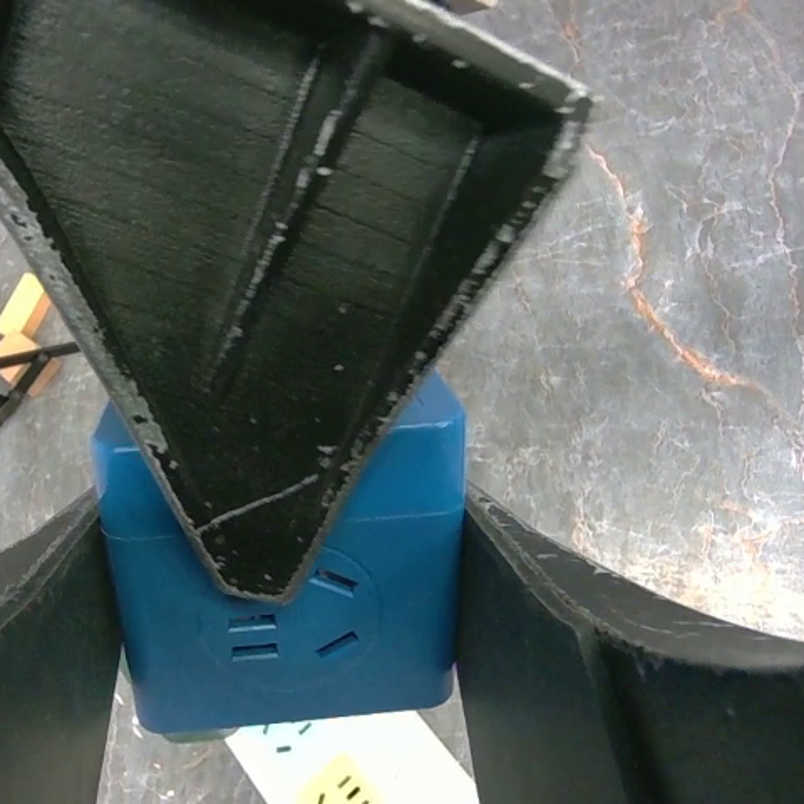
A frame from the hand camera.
Query: If the frame stays fixed, which way must the picture move to put the blue cube socket in the centre, right or left?
Result: right
Query: Would the blue cube socket be on the right or left hand side of a person facing the camera head-on?
Result: right
